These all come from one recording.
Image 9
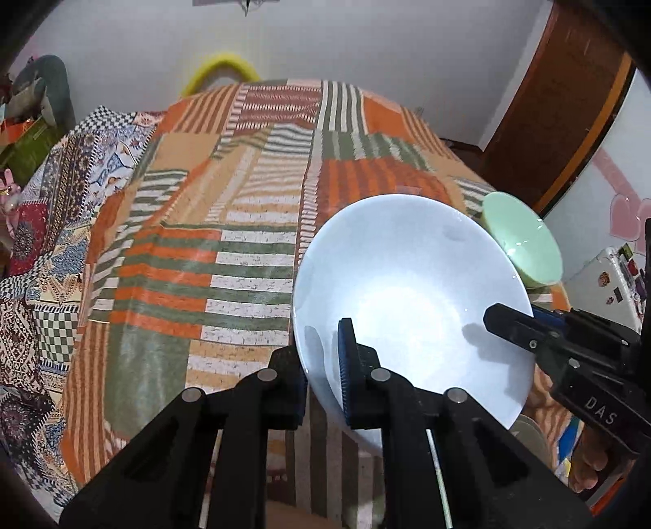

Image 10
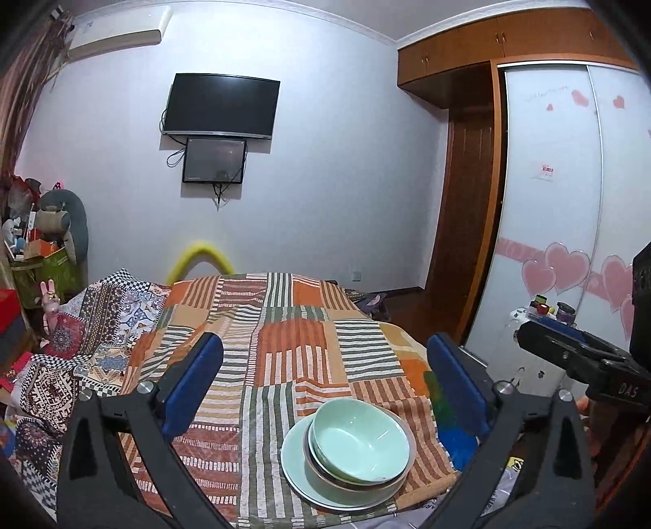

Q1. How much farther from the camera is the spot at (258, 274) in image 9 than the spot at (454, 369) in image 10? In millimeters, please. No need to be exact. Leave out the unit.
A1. 133

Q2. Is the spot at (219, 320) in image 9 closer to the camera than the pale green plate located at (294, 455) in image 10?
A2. Yes

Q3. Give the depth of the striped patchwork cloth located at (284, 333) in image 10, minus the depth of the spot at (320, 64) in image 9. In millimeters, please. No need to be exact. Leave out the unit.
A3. -418

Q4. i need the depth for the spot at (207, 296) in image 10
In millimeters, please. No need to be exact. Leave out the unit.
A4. 855

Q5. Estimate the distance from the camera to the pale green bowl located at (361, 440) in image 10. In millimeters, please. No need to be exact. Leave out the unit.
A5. 302

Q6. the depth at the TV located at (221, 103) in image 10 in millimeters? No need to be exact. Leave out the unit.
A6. 1241

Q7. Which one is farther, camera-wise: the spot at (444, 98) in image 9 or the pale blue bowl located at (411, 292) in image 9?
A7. spot at (444, 98) in image 9

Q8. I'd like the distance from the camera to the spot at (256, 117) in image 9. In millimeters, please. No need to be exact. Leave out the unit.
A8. 458

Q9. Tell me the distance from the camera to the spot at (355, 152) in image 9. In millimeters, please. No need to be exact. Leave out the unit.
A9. 386

